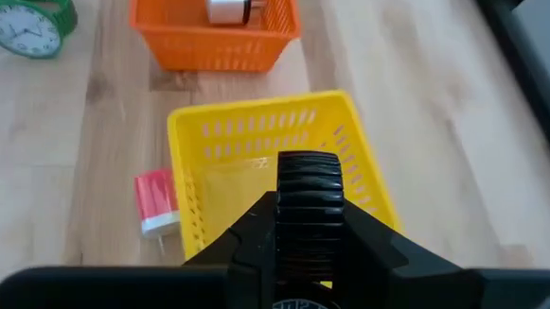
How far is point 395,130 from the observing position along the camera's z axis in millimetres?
264

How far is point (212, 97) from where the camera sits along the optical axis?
0.801 ft

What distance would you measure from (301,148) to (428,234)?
115 mm

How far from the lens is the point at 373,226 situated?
0.078 m

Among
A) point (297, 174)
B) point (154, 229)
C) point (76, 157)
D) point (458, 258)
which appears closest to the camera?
point (297, 174)

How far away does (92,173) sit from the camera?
205mm

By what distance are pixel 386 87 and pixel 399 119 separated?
0.034m

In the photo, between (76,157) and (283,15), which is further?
(283,15)

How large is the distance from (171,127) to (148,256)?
8.5cm

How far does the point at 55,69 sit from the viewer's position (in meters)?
0.229

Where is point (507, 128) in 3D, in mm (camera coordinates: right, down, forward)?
(219, -25, 289)

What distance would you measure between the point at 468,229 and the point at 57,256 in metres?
0.286

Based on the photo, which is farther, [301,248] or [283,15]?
[283,15]

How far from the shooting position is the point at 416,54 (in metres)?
0.306

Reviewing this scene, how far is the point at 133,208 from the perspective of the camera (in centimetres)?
20.1

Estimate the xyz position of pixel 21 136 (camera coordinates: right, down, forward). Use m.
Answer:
(-0.171, -0.012, 0.205)

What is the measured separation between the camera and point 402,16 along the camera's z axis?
12.81 inches

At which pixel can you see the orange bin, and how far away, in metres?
(215, 54), 0.227 metres

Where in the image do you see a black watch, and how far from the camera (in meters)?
(308, 194), 0.093 meters
